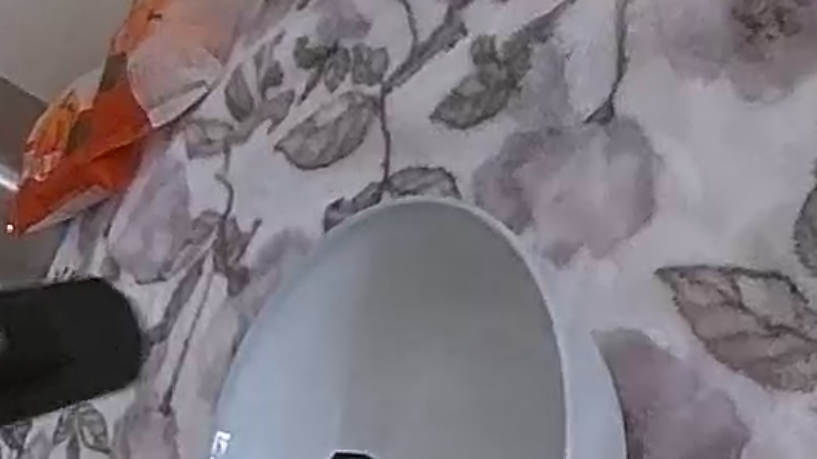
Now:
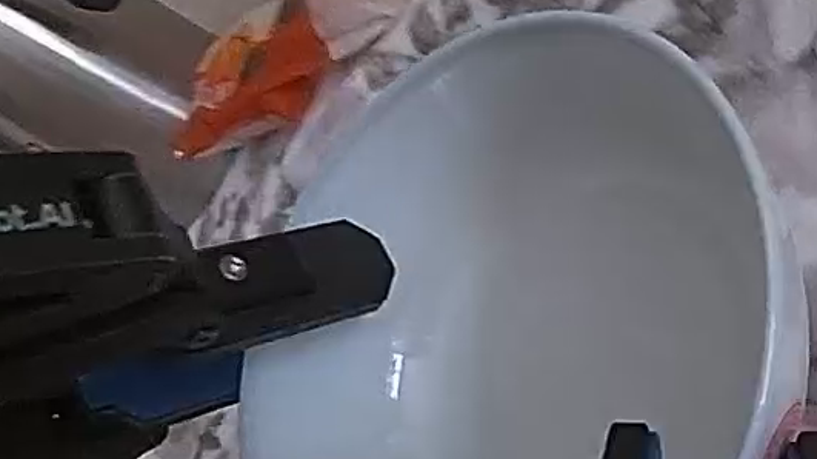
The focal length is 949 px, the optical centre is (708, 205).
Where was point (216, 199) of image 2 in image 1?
[49, 274]
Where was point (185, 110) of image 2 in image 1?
[15, 182]
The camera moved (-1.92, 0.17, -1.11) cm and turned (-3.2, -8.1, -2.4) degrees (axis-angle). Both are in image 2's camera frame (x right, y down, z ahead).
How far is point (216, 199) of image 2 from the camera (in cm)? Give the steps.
In image 1: (49, 274)
Lens distortion: too large to triangulate
Depth: about 49.6 cm
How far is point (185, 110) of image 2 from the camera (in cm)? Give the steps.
In image 1: (15, 182)
Lens distortion: too large to triangulate
Depth: about 48.1 cm
